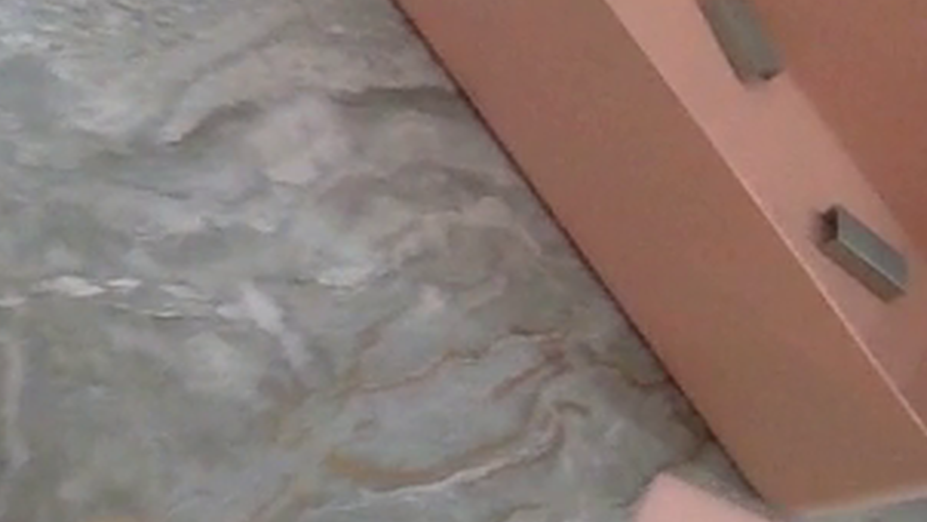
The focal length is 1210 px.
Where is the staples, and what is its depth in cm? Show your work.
Position in the image: (864, 250)
Edge pixels: (821, 220), (907, 289)
Size in pixels = √((907 - 821)² + (289 - 220)²) = 110 px
Physical size ≈ 2.7 cm
Distance = focal length × physical size / size in pixels = 1210 × 2.7 / 110 = 29.7 cm
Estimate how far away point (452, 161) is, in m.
0.239
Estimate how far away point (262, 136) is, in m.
0.215
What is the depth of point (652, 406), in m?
0.240
